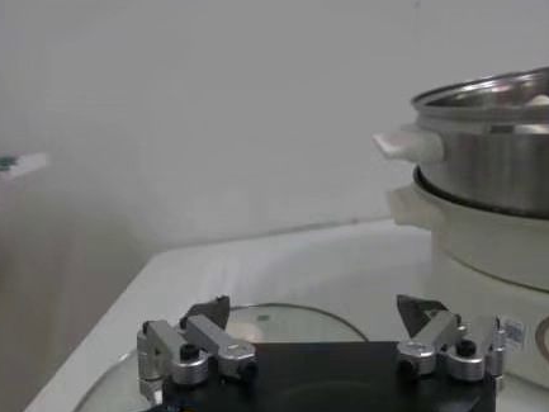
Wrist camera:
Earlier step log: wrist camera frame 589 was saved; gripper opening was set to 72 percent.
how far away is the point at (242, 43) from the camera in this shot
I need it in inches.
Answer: approximately 25.0 inches
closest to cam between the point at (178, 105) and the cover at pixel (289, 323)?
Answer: the cover at pixel (289, 323)
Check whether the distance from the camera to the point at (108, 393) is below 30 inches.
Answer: yep
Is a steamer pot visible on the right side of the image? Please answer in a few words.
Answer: Yes, it is.
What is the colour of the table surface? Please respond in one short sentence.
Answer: The table surface is white.
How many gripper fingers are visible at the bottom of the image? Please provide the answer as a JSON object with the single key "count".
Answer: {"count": 2}
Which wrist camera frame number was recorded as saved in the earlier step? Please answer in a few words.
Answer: Frame 589
